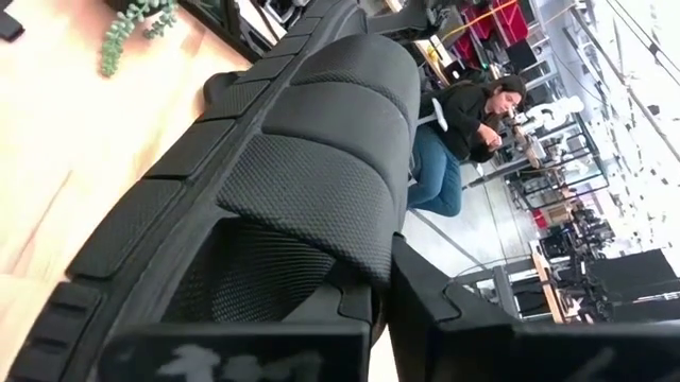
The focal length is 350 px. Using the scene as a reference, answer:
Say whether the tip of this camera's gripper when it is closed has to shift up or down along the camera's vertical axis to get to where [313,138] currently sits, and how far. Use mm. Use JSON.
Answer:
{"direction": "up", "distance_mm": 34}

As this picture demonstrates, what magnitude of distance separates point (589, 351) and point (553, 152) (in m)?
5.881

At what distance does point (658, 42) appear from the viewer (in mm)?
4181

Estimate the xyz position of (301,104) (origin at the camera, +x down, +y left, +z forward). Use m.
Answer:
(-0.027, 0.013, 0.106)

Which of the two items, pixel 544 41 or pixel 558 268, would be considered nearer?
pixel 558 268

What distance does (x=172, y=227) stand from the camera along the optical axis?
7.9cm

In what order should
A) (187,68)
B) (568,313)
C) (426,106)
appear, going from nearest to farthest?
(187,68), (426,106), (568,313)

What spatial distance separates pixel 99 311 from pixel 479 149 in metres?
2.667

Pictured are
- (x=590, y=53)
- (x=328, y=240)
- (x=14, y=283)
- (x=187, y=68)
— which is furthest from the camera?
(x=590, y=53)

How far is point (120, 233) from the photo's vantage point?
0.077 m

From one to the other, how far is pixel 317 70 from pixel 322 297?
0.084m

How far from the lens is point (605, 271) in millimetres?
3362

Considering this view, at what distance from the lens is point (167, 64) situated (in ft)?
1.546

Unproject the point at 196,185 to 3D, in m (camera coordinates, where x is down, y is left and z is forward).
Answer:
(-0.002, 0.036, 0.085)

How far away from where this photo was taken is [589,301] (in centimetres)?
279.7

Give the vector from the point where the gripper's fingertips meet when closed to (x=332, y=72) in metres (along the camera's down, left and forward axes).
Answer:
(-0.060, 0.014, 0.009)

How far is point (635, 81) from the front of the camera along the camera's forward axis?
14.789 ft

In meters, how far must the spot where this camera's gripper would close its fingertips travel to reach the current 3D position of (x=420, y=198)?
2.343

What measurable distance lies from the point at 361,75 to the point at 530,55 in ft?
18.906

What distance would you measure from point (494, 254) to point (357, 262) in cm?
514.9

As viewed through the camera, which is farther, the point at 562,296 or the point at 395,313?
the point at 562,296

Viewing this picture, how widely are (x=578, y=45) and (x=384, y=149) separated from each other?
6.014m

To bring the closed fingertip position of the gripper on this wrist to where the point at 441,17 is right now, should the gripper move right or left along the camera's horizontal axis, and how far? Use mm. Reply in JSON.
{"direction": "right", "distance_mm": 204}

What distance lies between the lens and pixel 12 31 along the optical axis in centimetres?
33.0

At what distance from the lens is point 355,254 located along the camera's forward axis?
8.0cm

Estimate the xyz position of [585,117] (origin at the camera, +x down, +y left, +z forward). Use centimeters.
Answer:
(-107.3, -347.6, 484.5)
